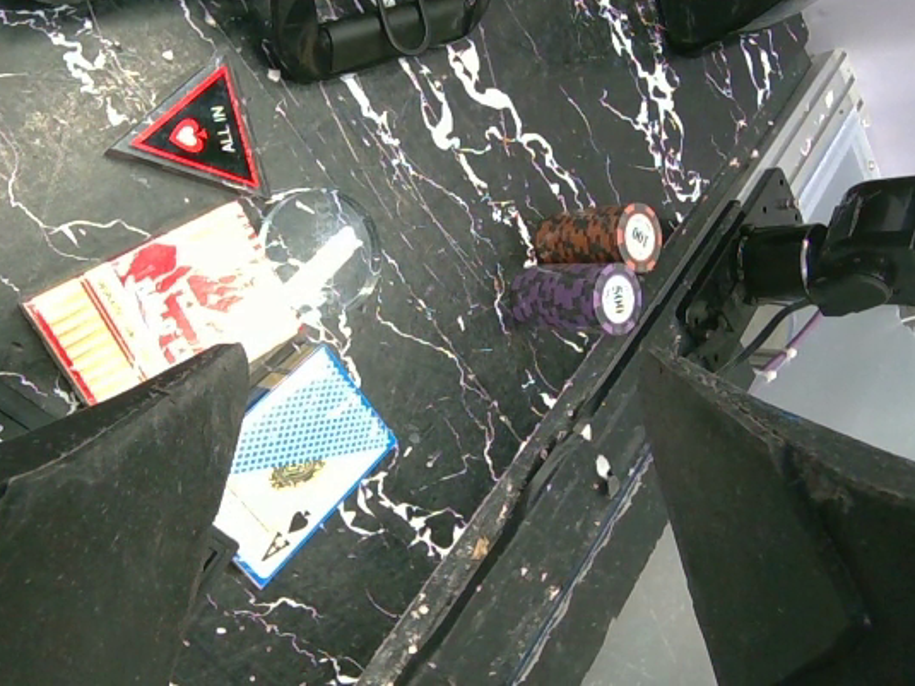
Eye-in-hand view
Operator: Distance, please: fingertips to the red triangle marker. Report lengths in m. No need to be exact.
Robot: ~0.20 metres
